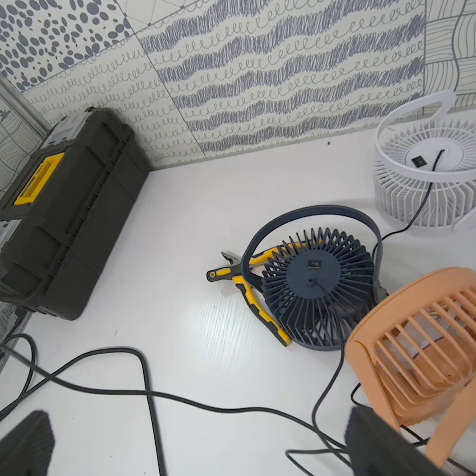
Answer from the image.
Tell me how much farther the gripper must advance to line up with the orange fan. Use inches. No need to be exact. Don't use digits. Five inches
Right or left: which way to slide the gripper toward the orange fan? Right
